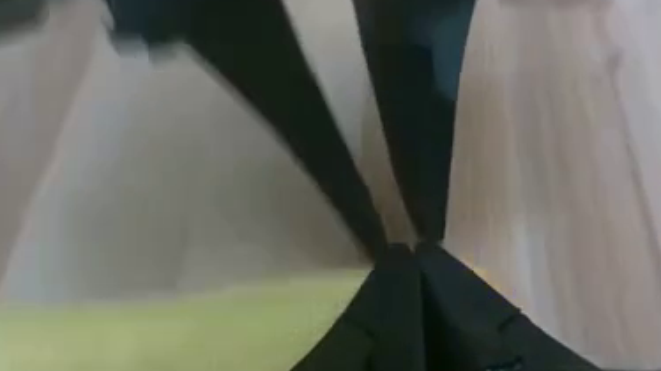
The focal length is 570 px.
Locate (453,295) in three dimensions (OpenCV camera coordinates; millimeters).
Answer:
(18, 16, 82)

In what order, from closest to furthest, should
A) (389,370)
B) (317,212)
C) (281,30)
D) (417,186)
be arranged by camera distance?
(389,370)
(281,30)
(417,186)
(317,212)

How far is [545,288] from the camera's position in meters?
0.14

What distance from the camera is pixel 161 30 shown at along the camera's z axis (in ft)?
0.32

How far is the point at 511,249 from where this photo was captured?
14.4cm

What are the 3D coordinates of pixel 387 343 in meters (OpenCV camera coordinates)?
(0.007, 0.018, 0.067)

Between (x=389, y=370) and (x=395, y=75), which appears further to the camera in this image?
(x=395, y=75)

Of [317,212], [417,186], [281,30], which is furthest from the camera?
[317,212]

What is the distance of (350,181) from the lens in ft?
0.41

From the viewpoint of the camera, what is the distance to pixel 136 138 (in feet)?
0.54

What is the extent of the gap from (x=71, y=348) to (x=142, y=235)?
0.03 m

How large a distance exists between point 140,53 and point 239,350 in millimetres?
101

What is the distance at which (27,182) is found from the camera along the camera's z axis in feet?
0.52

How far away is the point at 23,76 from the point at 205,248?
8.5cm

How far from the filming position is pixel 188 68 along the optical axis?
177mm

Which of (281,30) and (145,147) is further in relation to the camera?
(145,147)

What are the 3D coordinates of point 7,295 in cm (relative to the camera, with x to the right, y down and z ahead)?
(-7.8, 2.7, 14.1)

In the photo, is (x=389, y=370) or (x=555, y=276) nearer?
(x=389, y=370)

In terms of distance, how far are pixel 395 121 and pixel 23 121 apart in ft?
0.37

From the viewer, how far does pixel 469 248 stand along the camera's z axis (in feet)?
0.47

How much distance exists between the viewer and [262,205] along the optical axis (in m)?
0.15

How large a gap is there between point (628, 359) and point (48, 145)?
0.524ft

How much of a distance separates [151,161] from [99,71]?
39mm
